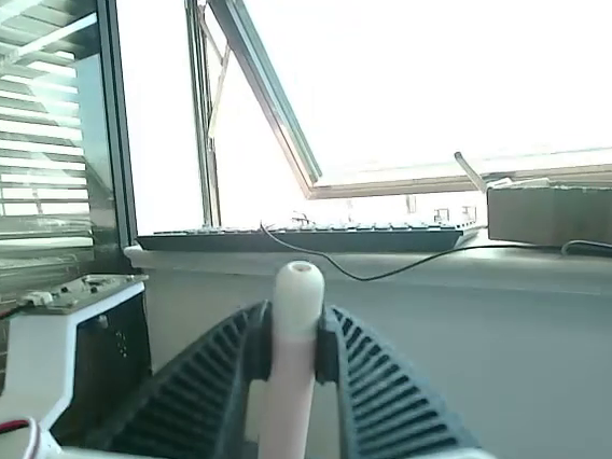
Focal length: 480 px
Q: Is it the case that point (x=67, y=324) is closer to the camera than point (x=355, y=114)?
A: Yep.
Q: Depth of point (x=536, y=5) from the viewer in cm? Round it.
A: Roughly 60 centimetres.
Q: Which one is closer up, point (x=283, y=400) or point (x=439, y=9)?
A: Point (x=283, y=400).
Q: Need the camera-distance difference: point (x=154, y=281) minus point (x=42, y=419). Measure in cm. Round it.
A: Roughly 53 centimetres.
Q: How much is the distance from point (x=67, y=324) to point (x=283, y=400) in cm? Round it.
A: Roughly 9 centimetres.
